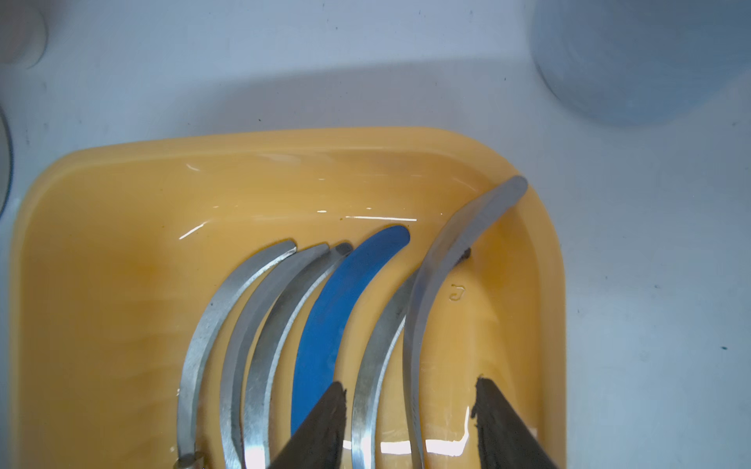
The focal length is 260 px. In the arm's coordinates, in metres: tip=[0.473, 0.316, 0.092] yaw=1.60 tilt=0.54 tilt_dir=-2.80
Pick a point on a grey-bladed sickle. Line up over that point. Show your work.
Grey-bladed sickle: at (290, 301)
Where the gripper would land: (407, 346)
Offset right in the picture ~ -0.071 m
Offset up in the picture ~ 0.019 m
Picture right, in the arm's axes = (cos(yaw), sin(yaw)) = (cos(1.60), sin(1.60)) = (-0.029, 1.000)
Picture up, in the arm's axes = (-sin(yaw), cos(yaw)) = (-1.000, -0.029)
Move = offset right * picture right + offset up * picture up = -0.071 * (-0.029, 1.000) + 0.019 * (-1.000, -0.029) = (-0.017, -0.072) m
Target = tip + move = (0.473, 0.316) + (-0.017, -0.072) = (0.456, 0.244) m
Length of the move = sqrt((-0.017)**2 + (-0.072)**2) = 0.074 m
Lined up already (within 0.02 m)? 0.074 >= 0.02, so no
